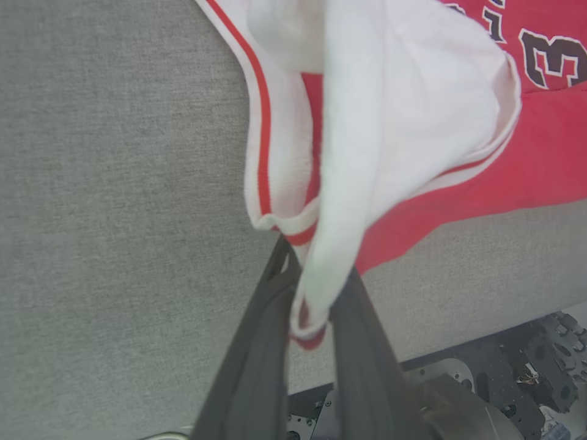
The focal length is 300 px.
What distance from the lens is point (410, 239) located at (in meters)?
0.19

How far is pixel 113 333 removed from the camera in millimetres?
168

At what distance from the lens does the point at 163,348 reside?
0.572ft

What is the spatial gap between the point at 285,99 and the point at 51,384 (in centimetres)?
19.6

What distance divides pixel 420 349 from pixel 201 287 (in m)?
0.16

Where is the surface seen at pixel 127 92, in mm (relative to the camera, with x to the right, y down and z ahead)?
(-84, -65, 157)

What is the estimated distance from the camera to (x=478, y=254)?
0.20 metres

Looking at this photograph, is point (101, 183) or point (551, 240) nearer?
point (101, 183)

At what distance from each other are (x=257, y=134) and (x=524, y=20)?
203 millimetres

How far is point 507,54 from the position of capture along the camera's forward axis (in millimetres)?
173

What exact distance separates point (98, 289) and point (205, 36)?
14.4cm

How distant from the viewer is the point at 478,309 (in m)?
0.21

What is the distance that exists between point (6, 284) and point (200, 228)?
9.6cm

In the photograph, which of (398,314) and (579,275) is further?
(579,275)

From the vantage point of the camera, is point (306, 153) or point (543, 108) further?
point (543, 108)

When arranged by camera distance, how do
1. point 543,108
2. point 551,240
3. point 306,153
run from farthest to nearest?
point 551,240, point 543,108, point 306,153

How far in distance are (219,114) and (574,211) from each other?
27.6cm

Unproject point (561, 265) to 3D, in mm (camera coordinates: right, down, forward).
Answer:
(222, 39, 223)

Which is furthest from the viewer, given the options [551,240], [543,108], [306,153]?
[551,240]

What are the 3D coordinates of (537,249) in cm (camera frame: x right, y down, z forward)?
(19.1, 2.4, 21.4)

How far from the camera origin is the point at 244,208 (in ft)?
0.56

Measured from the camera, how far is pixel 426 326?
8.14 inches

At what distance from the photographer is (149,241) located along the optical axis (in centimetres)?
16.4
